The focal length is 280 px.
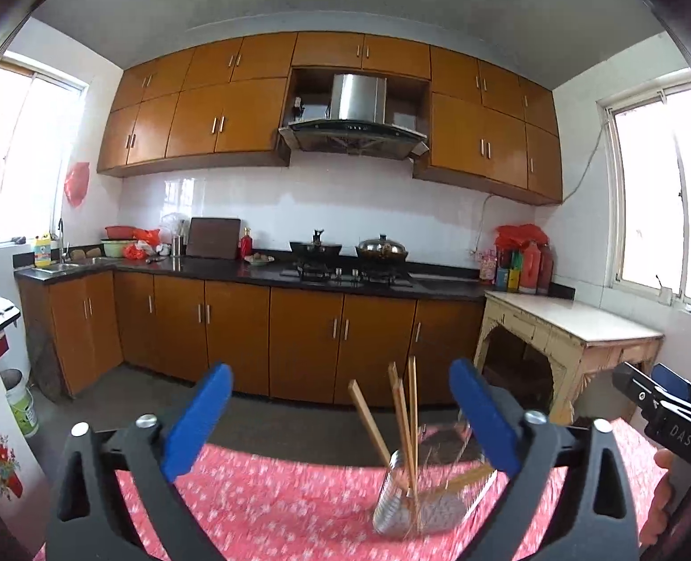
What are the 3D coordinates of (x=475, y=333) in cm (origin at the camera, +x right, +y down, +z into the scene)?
(71.1, 28.7, 137.2)

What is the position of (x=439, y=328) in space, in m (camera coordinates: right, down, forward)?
(0.487, 0.248, 1.362)

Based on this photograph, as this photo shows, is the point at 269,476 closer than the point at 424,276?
Yes

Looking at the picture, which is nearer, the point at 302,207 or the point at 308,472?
the point at 308,472

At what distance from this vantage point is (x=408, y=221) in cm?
181.4

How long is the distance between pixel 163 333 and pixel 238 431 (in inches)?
28.68

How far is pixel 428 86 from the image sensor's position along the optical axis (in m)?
1.361

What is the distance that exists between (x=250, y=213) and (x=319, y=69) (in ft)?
3.544

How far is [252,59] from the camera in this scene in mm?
1269

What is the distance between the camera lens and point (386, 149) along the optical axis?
1574 millimetres

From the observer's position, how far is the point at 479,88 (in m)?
1.323

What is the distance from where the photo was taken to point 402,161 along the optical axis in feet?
5.746

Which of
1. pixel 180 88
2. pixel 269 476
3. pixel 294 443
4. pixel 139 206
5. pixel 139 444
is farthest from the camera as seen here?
pixel 139 206

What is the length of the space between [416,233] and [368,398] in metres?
1.113

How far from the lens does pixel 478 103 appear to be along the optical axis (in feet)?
4.406

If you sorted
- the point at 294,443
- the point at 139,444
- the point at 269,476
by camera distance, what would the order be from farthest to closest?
the point at 294,443 > the point at 269,476 > the point at 139,444

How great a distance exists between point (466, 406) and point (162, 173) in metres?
2.391

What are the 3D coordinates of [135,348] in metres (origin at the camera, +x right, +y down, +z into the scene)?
(-1.357, 0.433, 1.360)

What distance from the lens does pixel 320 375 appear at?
139.7cm

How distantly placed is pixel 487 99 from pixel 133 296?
8.366 ft

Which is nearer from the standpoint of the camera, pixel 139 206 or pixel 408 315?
pixel 408 315

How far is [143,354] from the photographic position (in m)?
1.367

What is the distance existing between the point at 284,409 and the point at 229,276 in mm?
778
